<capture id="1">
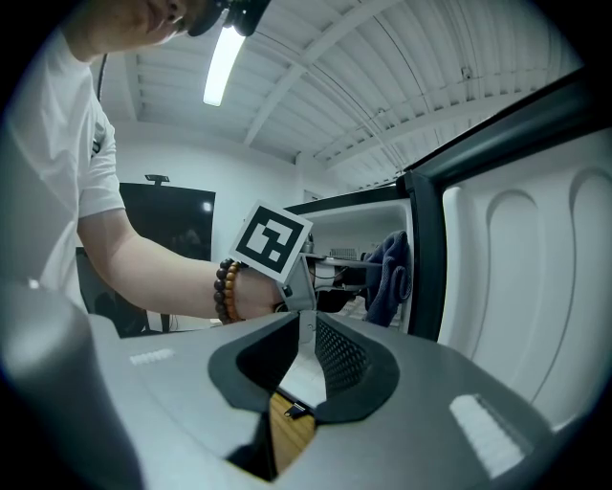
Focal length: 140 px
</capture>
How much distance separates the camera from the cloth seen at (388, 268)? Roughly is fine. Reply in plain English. 15 centimetres.
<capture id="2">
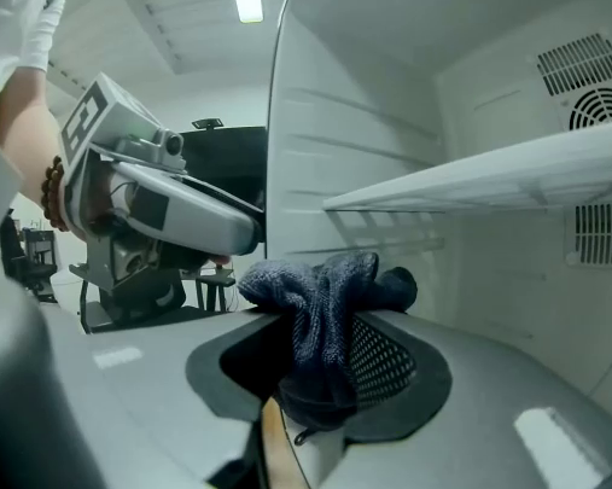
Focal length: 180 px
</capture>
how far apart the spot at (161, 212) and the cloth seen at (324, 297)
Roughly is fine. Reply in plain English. ~10 centimetres
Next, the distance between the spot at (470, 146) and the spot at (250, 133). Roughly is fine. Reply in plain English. Roughly 143 centimetres.
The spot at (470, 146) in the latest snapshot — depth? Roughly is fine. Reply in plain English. 14 centimetres.
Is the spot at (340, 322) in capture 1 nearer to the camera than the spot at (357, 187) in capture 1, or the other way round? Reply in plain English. Pretty sure it's the spot at (340, 322) in capture 1.
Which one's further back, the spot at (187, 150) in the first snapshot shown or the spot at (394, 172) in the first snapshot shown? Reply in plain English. The spot at (394, 172) in the first snapshot shown is the farther one.
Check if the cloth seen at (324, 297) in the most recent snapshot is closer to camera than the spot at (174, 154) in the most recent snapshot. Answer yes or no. Yes
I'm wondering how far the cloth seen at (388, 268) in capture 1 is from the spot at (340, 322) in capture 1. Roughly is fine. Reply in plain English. Estimated: 10 centimetres.
